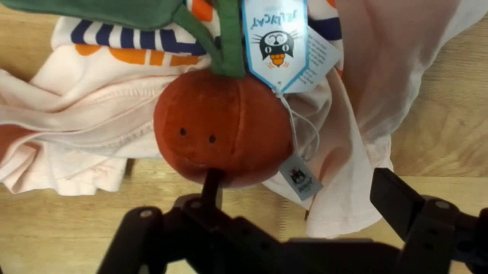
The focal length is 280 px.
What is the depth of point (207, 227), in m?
0.098
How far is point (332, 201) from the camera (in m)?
0.214
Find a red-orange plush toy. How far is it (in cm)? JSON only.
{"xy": [222, 128], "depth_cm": 14.4}
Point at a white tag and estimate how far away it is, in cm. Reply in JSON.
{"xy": [299, 176], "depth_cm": 17.5}
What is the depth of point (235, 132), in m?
0.144
